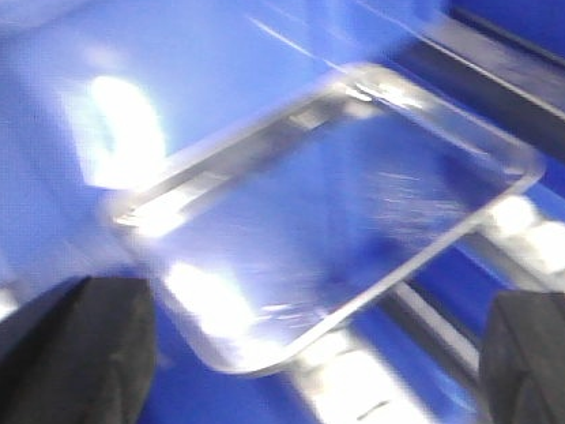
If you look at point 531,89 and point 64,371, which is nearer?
point 64,371

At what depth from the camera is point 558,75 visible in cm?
49.4

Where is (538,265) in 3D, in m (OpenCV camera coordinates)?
(0.159, 0.033, 0.416)

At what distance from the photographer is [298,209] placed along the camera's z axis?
1.483 feet

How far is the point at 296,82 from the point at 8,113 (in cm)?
20.6

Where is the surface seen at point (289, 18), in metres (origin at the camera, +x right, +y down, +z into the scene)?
(0.005, -0.133, 0.458)

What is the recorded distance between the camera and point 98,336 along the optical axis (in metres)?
0.10

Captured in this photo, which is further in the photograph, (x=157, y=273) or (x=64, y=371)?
(x=157, y=273)

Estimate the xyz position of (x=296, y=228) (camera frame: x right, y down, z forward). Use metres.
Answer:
(0.009, 0.011, 0.442)

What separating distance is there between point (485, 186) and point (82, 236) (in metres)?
0.27

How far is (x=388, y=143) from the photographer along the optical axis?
1.575 ft

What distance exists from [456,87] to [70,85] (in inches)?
10.58

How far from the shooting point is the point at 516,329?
0.10 meters

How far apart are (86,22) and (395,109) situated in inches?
9.09

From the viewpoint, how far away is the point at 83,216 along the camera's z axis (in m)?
0.45

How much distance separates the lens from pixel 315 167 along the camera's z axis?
47.5 centimetres

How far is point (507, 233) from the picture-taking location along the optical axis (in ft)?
1.45

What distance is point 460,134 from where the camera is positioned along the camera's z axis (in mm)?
466

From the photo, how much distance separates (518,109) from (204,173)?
22.5cm

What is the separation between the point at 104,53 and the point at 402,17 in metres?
0.25
